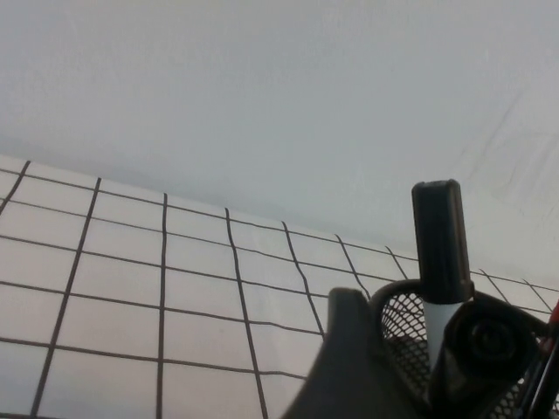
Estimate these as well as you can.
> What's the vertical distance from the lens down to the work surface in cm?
About 17.7 cm.
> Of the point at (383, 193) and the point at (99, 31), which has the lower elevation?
The point at (383, 193).
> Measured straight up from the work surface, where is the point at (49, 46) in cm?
About 9.2 cm.
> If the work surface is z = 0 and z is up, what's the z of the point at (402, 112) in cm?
About 12.0 cm.
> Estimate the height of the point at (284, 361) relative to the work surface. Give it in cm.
About 0.0 cm.
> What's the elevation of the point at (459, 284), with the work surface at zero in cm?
About 11.2 cm.
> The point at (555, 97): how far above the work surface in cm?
About 16.5 cm.
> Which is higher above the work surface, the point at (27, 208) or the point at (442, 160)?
The point at (442, 160).
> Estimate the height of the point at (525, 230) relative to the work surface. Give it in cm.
About 5.0 cm.
